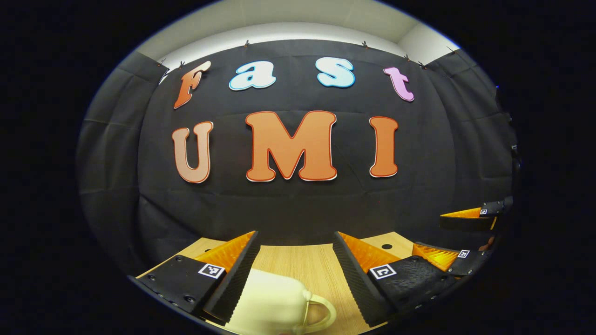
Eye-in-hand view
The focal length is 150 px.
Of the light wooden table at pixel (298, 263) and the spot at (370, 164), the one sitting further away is the spot at (370, 164).
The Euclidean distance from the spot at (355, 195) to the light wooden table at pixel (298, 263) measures 43.7 centimetres.
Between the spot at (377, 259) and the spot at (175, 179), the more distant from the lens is the spot at (175, 179).
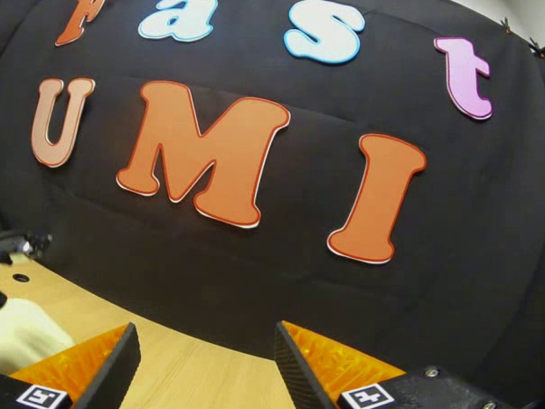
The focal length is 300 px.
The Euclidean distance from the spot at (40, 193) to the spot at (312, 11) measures 95.2 centimetres.
